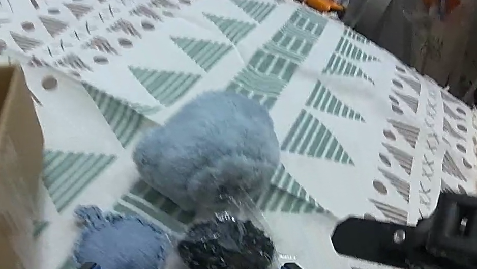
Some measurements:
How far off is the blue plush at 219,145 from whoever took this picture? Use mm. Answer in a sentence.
It's 239 mm away.

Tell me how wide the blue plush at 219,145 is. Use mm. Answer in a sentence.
I'd put it at 93 mm.

